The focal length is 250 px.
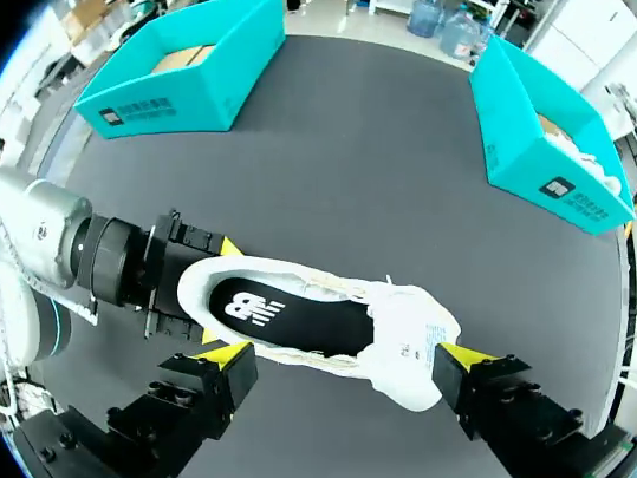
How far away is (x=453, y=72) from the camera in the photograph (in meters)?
0.40

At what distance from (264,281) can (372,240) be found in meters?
0.14

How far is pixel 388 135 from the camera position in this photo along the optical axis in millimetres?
346

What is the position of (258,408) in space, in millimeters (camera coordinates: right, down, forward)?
(-81, 207, 249)

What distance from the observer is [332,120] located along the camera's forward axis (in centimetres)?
35.4

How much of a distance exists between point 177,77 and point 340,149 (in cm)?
25.7

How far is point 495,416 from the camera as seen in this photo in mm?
46

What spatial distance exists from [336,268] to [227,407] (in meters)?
0.23

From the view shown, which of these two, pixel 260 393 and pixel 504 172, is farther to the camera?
pixel 504 172

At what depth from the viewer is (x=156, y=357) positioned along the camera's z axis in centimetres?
26.6

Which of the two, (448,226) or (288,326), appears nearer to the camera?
(288,326)

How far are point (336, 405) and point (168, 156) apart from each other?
1.467 ft

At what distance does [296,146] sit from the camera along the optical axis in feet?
1.12

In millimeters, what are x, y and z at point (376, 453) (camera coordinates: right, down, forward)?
(67, 280, 227)

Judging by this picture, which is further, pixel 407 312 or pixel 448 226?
pixel 448 226

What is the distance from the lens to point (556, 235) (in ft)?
0.99

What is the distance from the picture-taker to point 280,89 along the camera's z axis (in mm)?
377

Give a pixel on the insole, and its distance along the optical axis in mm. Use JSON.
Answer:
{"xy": [287, 316], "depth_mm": 249}
